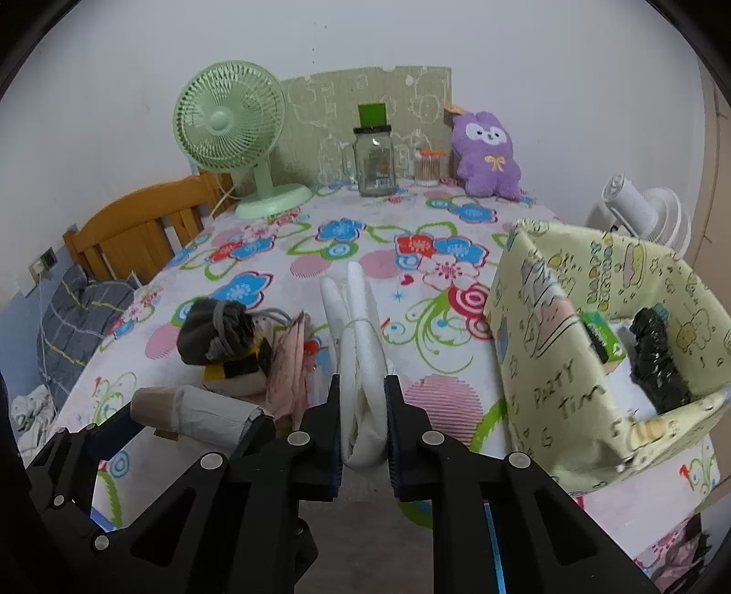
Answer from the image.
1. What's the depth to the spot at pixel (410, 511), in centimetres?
12.7 cm, roughly.
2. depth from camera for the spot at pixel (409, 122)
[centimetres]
Somewhere near 52.2 cm.
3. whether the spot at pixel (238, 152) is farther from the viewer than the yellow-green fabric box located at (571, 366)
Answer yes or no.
Yes.
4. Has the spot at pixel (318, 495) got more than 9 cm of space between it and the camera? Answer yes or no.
No.
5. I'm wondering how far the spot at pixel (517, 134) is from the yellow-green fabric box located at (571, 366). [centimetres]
Straight line: 67.3 cm.
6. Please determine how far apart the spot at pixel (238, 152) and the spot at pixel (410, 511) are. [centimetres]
~52.5 cm
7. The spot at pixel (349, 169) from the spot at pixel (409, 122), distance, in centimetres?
It's about 18.3 cm.
